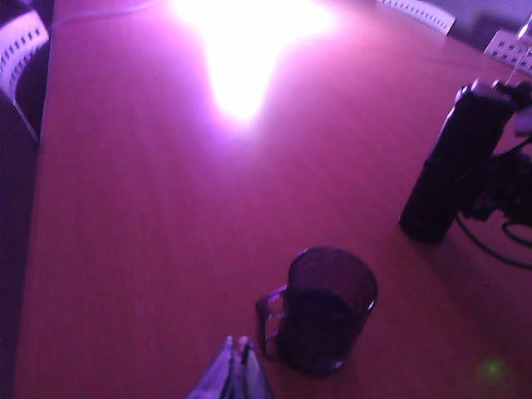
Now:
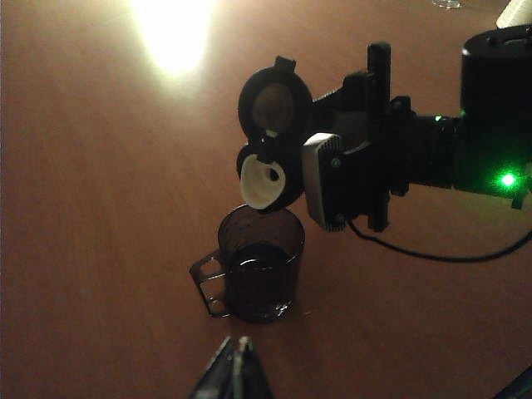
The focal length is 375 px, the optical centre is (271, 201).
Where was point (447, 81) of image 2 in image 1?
hidden
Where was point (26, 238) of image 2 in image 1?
[90, 247]
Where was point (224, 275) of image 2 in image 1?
[283, 316]
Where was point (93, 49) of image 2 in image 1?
[172, 86]
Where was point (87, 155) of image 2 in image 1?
[156, 178]
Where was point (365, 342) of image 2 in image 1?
out of view
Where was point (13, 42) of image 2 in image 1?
[100, 70]
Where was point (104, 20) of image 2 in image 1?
[184, 63]
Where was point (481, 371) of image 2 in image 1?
out of view
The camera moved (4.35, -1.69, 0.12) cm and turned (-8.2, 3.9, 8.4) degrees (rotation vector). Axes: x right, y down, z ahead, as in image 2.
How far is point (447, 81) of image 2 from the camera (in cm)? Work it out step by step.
Match in image 1: hidden, so can't triangulate
Depth by eye ≈ 71.6 cm
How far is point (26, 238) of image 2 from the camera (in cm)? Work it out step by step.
Match in image 1: (90, 247)
Lens distortion: small
Without the rotation = (90, 247) rotated by (8.2, -3.9, -8.4) degrees = (65, 222)
Shift in x = 65 - 26 = 39 px
Pixels from centre = 65 - 271 = -206 px
Depth = (focal length * move right - pixels from centre * move ahead) / shift = (375 * 4.35 - (-206) * 0.12) / 39 = (1631.25 - (-24.72)) / 39 = 1655.97 / 39 = 42.5 cm
